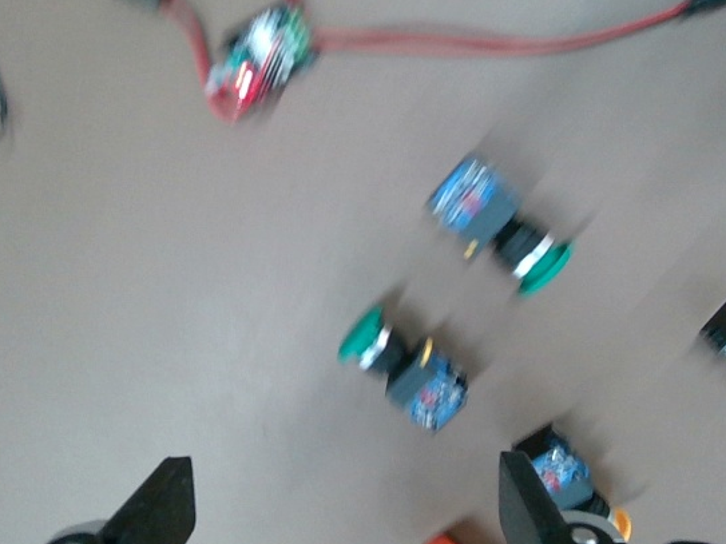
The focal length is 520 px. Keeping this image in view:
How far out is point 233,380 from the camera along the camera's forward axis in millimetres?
366

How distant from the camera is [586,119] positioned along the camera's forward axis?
273 mm

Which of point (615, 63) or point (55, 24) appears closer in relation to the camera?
point (615, 63)

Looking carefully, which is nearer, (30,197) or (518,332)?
(518,332)

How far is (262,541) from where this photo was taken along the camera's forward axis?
1.319 feet

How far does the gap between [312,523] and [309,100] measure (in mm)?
300

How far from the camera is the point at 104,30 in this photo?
314 mm

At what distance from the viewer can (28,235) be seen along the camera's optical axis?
367 millimetres

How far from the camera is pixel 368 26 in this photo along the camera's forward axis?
282mm

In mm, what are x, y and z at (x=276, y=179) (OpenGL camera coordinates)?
(-53, 56, -318)

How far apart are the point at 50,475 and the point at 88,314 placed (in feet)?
0.52

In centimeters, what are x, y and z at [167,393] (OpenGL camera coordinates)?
(-14.1, -8.8, -38.1)

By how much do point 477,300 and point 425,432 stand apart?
10.0 cm

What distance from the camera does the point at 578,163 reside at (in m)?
0.28

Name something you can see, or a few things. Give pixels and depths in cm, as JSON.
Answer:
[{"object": "small circuit board", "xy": [262, 59], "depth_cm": 28.5}]

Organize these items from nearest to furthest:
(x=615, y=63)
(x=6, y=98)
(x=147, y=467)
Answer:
(x=615, y=63) < (x=6, y=98) < (x=147, y=467)

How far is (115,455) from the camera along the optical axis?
408 mm

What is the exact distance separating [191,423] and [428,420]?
0.18m
